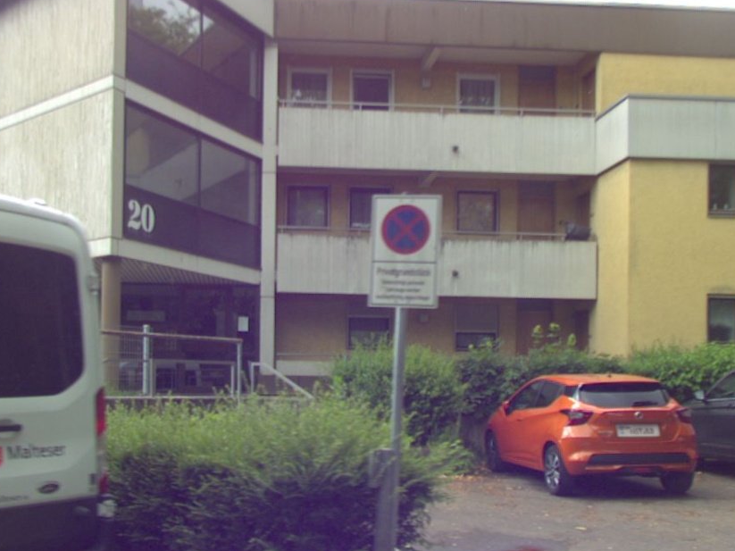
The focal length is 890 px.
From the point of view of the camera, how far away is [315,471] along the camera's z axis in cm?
483

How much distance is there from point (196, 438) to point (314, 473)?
787mm

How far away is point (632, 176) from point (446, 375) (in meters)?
7.90

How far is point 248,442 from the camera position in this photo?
5223 mm

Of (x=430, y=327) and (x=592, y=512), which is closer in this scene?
(x=592, y=512)

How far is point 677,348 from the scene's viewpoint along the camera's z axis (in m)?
18.6

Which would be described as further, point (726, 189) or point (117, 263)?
point (726, 189)

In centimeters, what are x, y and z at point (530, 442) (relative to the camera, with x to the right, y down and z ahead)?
(214, 216, 1180)

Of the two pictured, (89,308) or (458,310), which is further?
(458,310)

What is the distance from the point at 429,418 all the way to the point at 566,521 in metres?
4.23

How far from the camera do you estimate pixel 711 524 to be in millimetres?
8863

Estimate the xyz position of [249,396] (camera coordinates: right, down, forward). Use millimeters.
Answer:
(-747, 742, 5518)

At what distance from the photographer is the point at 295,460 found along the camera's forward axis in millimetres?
4933

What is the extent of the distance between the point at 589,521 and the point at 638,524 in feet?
1.52

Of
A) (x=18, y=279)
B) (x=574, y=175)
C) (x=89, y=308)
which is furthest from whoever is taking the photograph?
(x=574, y=175)

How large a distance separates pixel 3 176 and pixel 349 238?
51.6ft

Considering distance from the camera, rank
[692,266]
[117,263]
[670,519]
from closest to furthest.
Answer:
[117,263] → [670,519] → [692,266]

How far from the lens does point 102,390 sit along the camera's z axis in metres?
4.30

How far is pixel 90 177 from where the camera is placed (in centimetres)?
437

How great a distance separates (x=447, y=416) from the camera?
13377mm

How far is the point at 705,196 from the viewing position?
19378mm

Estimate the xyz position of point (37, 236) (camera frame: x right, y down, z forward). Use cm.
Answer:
(-153, -18, 406)

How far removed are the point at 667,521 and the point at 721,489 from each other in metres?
2.80
